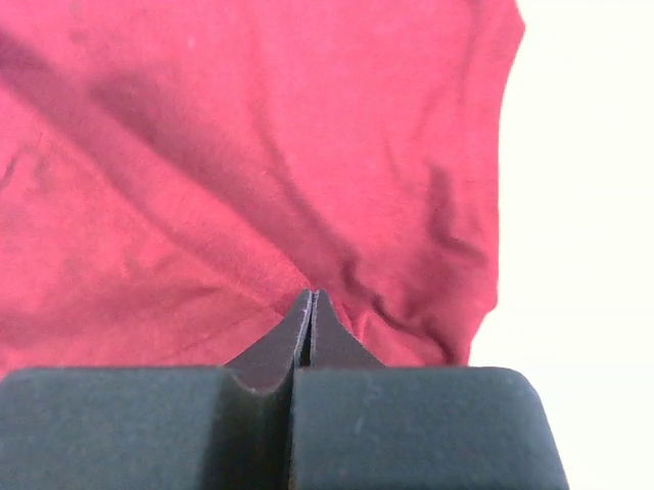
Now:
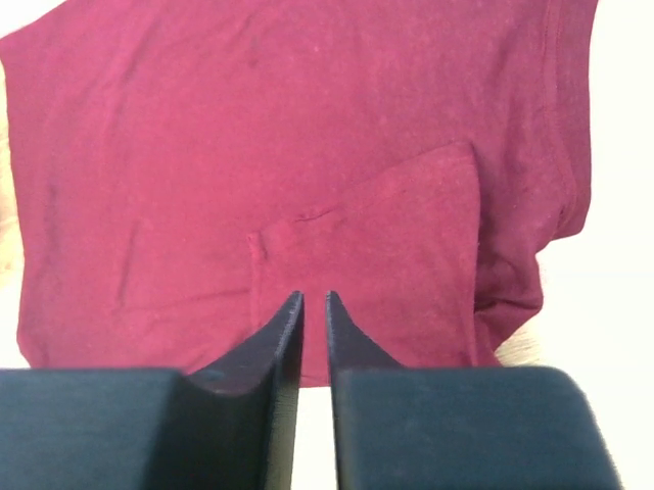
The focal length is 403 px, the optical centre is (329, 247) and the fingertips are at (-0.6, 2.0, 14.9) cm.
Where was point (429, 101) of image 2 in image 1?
[347, 147]
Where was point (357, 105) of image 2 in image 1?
[253, 133]
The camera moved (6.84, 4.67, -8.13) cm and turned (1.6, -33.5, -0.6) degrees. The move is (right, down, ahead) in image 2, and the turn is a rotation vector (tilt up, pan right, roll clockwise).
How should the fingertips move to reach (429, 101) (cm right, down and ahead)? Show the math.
Same point in image 1: (347, 147)
Lens distortion: small
With the camera's turn undone = (347, 147) rotated by (-1.6, 33.5, 0.6) degrees = (623, 139)
Parallax in x = 623 - 429 = 194 px
Pixels from centre = 623 - 329 = 294 px
Depth = (focal length * move right - pixels from centre * move ahead) / parallax = (403 * 6.84 - 294 * (-8.13)) / 194 = (2756.52 - (-2390.22)) / 194 = 5146.74 / 194 = 26.5 cm
Right of the camera = (x - centre x) * depth / focal length = (429 - 329) * 26.5 / 403 = 6.6 cm
Down from the camera = (y - centre y) * depth / focal length = (101 - 247) * 26.5 / 403 = -9.6 cm
From the fingertips = (right, down, depth) - fingertips = (6.6, -9.6, 26.5) - (-0.6, 2.0, 14.9) = (7.2, -11.6, 11.6) cm
Would the fingertips close on that exact spot? no
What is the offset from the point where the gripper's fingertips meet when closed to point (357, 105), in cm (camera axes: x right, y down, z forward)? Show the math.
Same point in image 1: (253, 133)
Lens distortion: small
With the camera's turn undone = (253, 133) rotated by (-1.6, 33.5, 0.6) degrees = (500, 139)
Parallax in x = 500 - 357 = 143 px
Pixels from centre = 500 - 329 = 171 px
Depth = (focal length * move right - pixels from centre * move ahead) / parallax = (403 * 6.84 - 171 * (-8.13)) / 143 = (2756.52 - (-1390.23)) / 143 = 4146.75 / 143 = 29.0 cm
Right of the camera = (x - centre x) * depth / focal length = (357 - 329) * 29.0 / 403 = 2.0 cm
Down from the camera = (y - centre y) * depth / focal length = (105 - 247) * 29.0 / 403 = -10.2 cm
From the fingertips = (right, down, depth) - fingertips = (2.0, -10.2, 29.0) - (-0.6, 2.0, 14.9) = (2.6, -12.2, 14.1) cm
Would the fingertips close on that exact spot? no
